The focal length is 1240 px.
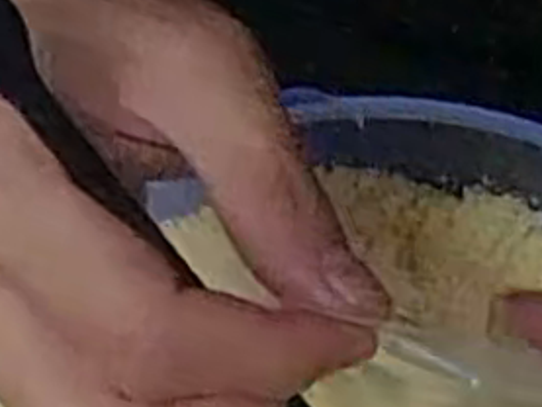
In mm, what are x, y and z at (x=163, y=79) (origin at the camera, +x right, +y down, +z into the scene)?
(-21, -24, 251)

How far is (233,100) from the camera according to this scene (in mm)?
251

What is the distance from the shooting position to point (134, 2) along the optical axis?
259mm

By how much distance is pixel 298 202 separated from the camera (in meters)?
0.244

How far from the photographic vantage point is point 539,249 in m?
0.430

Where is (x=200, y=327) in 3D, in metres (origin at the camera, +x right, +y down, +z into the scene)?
(-0.012, 0.022, 0.220)

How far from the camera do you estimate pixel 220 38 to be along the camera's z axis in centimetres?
25.5

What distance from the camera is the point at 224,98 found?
25.1cm

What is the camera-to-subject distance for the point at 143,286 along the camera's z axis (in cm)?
22.0

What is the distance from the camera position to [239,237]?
9.63 inches

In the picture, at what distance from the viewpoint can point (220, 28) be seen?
25.6 cm
